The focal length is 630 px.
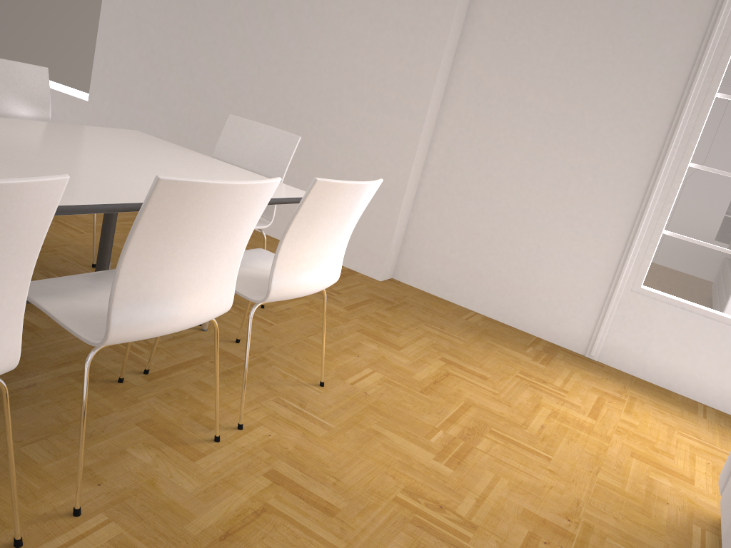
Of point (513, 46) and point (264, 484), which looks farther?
point (513, 46)

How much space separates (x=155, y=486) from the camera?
6.01 ft

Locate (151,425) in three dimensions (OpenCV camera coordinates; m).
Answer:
(-0.71, 0.55, 2.11)

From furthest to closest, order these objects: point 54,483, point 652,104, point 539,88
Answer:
point 539,88
point 652,104
point 54,483

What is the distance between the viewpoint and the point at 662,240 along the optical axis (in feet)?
12.4

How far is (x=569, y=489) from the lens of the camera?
2.41 m

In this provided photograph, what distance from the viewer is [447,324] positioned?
3923mm

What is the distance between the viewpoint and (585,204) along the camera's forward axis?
3.92m

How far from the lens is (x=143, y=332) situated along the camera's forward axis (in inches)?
64.9

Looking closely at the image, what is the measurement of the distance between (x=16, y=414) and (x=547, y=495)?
184 cm

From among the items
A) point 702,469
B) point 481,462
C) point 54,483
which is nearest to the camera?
point 54,483

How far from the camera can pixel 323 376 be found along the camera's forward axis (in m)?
2.69

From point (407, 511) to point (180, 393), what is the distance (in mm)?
939

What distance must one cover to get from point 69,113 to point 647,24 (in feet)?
15.8

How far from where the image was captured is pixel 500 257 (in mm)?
4210

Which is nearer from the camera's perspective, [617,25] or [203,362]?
[203,362]

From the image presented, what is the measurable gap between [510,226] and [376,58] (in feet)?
4.75

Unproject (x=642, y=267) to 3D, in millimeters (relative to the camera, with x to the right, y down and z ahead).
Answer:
(1664, 43, 3808)

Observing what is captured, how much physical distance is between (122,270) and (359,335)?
1.95 m

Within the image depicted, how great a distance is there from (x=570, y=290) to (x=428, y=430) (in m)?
1.86

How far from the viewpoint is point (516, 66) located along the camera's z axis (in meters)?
4.03

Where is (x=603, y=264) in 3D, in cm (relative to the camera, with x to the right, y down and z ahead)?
(147, 2, 390)

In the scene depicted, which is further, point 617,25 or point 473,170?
point 473,170
